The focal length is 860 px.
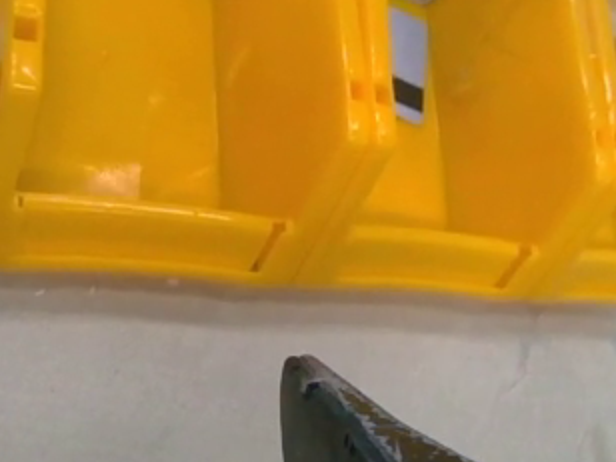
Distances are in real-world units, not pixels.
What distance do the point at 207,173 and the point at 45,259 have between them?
9.4 cm

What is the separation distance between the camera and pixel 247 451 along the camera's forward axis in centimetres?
32.2

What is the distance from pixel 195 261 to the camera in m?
0.286

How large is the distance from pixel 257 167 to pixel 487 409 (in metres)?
0.164

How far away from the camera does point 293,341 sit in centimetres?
34.5

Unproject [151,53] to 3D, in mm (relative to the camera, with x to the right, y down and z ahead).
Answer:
(-62, -69, 331)

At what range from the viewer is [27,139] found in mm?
225

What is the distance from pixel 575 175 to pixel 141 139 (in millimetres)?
168

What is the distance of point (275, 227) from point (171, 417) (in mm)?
79

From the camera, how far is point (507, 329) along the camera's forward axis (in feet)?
1.383

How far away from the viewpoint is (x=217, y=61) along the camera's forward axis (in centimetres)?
34.7

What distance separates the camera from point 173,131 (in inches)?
12.95

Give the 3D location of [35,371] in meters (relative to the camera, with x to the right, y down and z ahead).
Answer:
(-0.092, 0.047, 0.277)

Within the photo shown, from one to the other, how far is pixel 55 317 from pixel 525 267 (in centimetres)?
19.0

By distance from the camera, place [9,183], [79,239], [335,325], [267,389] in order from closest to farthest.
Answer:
1. [9,183]
2. [79,239]
3. [267,389]
4. [335,325]

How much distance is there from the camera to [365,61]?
0.288m

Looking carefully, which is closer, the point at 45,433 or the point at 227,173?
the point at 45,433

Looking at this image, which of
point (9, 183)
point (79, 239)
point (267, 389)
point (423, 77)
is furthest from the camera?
point (423, 77)

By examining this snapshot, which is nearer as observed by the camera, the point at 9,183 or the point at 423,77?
the point at 9,183

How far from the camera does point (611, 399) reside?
456 mm

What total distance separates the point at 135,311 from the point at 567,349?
0.232 m

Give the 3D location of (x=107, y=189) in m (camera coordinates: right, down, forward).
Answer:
(-0.074, -0.015, 0.306)

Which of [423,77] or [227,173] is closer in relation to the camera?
[227,173]
